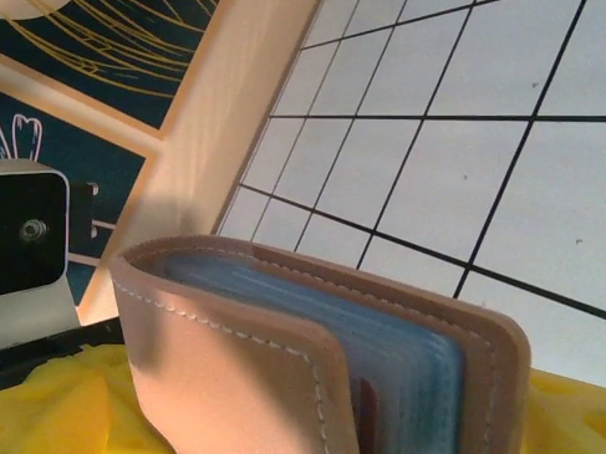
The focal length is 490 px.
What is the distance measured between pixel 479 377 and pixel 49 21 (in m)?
0.69

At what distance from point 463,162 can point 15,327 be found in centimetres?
28.5

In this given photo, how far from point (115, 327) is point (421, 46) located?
0.37 m

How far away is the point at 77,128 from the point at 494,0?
1.693ft

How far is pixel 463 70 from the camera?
14.83 inches

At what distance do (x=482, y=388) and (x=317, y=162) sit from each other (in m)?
0.45

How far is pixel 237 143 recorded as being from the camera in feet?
2.40

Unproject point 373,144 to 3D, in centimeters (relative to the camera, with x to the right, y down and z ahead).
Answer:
(6.2, -7.3, 43.7)

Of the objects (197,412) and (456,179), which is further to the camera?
(456,179)

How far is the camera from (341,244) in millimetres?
423

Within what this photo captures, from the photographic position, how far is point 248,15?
2.309 ft

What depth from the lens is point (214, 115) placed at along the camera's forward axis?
710mm

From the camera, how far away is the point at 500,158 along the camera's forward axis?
1.042 ft

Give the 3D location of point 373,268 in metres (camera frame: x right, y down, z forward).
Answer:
(0.053, 0.031, 0.377)

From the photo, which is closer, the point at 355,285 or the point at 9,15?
the point at 355,285

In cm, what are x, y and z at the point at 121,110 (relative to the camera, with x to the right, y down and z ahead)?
(-24.8, -16.0, 65.2)

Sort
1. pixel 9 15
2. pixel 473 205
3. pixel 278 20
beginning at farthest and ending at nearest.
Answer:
pixel 278 20 > pixel 9 15 > pixel 473 205

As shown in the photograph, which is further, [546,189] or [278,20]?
[278,20]

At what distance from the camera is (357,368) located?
67 mm

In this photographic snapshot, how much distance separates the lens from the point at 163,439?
95 millimetres

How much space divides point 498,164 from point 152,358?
284 millimetres

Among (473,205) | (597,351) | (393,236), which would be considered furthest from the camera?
(393,236)

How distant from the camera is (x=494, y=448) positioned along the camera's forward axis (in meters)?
0.07
